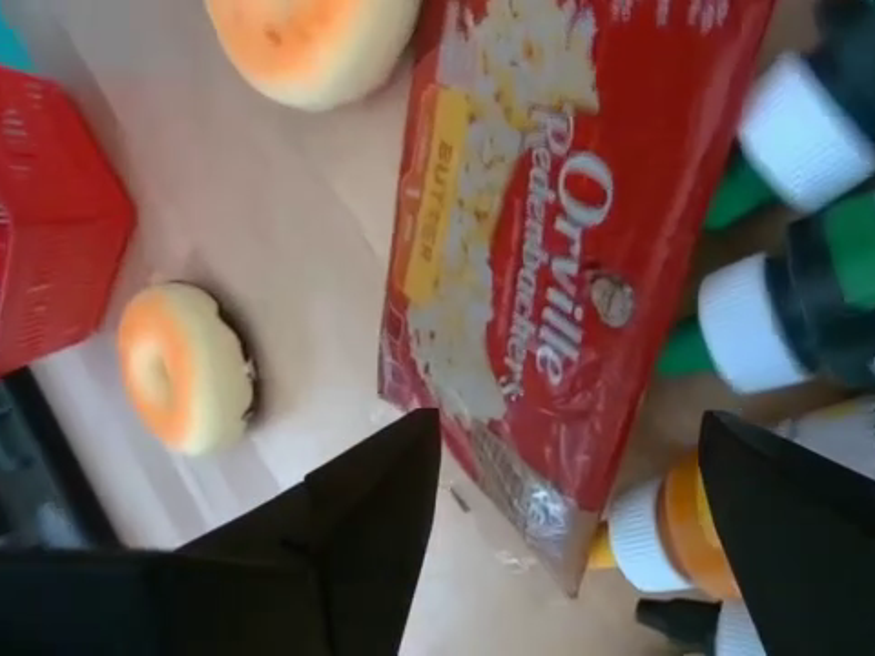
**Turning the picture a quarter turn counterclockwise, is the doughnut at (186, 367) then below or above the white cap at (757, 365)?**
Below.

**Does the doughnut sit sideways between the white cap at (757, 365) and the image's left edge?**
Yes.

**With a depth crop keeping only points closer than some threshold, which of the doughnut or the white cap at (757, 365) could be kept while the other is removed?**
The white cap.

